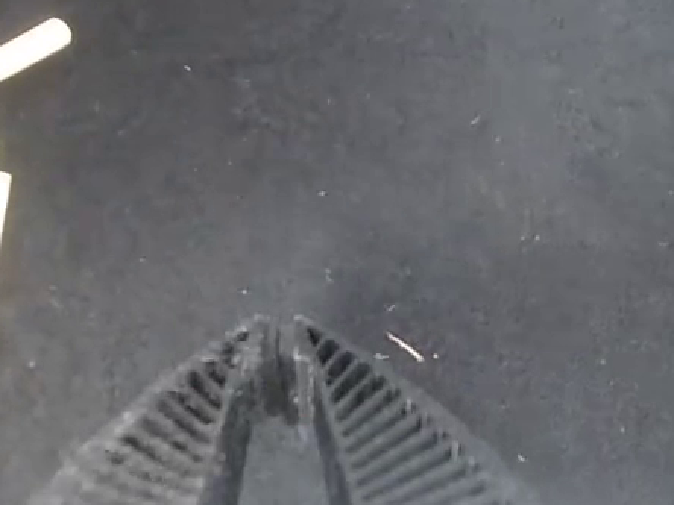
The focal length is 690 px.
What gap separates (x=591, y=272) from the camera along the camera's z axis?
0.144m

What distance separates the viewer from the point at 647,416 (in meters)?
0.142

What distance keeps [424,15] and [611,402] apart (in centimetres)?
9.0

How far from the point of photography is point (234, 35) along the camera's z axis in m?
0.150

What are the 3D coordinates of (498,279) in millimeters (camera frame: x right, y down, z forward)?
(34, 6, 145)

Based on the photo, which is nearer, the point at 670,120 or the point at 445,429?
the point at 445,429

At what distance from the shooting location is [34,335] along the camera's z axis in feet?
0.481

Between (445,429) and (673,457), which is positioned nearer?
(445,429)

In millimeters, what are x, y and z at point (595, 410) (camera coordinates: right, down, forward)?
(53, 32, 142)

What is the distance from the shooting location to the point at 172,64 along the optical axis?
0.150m

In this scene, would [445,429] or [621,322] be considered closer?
[445,429]

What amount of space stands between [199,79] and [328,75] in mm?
28

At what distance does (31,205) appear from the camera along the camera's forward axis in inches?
5.86

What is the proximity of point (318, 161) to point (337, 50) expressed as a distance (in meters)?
0.025

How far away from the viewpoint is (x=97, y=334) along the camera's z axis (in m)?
0.146

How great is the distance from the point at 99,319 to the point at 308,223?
0.160 feet

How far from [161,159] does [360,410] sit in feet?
0.244

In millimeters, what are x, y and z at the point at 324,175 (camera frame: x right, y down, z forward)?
(-3, -17, 148)

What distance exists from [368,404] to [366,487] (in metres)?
0.017

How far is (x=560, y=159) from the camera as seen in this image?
146mm

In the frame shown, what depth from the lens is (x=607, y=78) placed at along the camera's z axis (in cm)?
14.7
